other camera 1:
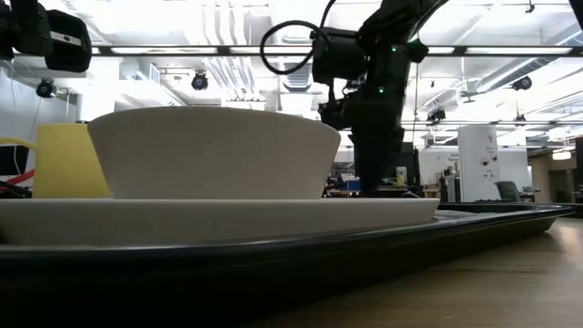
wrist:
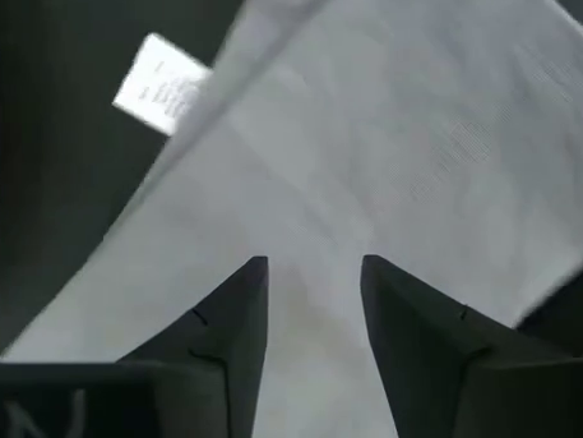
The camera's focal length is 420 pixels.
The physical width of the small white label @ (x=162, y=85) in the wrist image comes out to 0.024 metres.
